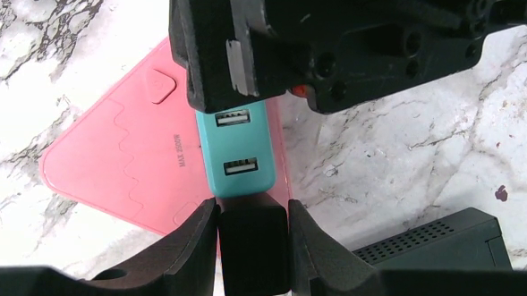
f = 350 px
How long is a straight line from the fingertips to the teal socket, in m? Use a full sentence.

The distance separating the teal socket from the fingertips is 0.030 m.

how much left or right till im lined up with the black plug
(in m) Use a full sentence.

The left/right displacement of the black plug relative to the tool tip is 0.001 m to the right.

